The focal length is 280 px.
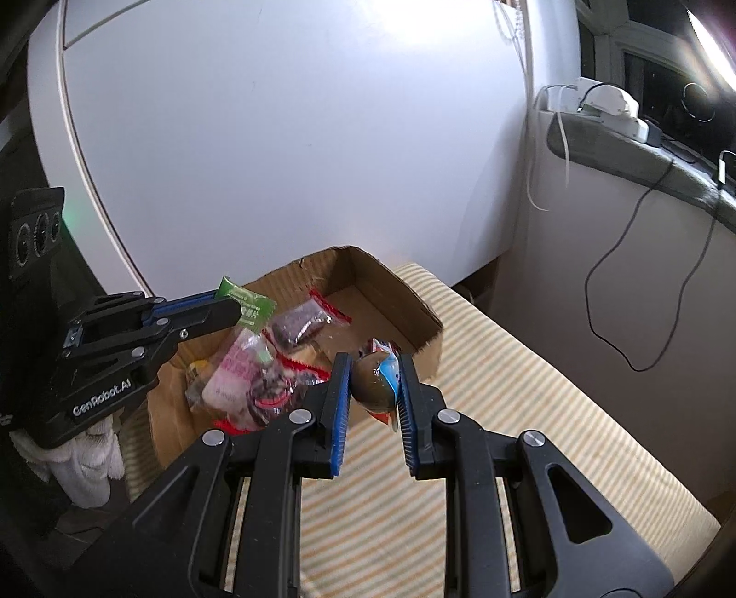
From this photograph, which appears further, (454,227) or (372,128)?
(454,227)

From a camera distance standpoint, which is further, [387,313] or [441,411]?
[387,313]

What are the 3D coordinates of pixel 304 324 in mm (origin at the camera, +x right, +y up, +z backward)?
(-53, -27, -230)

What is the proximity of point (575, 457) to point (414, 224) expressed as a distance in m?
0.34

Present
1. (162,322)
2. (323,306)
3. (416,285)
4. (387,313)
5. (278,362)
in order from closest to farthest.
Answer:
(162,322) → (278,362) → (323,306) → (387,313) → (416,285)

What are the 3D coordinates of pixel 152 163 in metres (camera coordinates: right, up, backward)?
(-0.183, 0.108, -0.170)

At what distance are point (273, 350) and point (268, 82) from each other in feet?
0.77

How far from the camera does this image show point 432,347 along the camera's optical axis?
20.7 centimetres

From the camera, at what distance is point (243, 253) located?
0.27 m

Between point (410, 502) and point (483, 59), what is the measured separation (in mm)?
519

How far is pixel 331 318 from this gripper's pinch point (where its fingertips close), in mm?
121

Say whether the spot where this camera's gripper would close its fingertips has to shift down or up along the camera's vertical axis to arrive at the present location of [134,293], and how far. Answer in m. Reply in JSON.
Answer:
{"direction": "up", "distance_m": 0.035}

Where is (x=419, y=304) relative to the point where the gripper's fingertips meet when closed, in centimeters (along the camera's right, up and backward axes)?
(4.2, 2.5, -10.7)

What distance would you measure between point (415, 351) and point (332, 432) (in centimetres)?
20.5

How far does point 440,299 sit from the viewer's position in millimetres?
317

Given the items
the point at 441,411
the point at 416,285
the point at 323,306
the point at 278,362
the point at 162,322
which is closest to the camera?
the point at 441,411

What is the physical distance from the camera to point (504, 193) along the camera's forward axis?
46.1cm

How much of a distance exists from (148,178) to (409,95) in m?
0.28

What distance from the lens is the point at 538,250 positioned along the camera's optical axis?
0.49 metres

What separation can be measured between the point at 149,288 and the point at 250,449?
0.25 m

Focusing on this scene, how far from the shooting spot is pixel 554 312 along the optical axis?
0.50 meters

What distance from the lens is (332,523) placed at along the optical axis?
0.16 meters

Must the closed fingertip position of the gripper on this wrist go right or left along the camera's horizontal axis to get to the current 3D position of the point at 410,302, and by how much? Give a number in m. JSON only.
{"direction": "right", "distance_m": 0.035}

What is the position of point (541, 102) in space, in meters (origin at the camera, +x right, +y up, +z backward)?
(0.316, 0.345, -0.361)

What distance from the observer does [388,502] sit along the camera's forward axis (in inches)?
6.67

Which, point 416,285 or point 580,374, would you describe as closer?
point 416,285

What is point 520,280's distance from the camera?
575mm
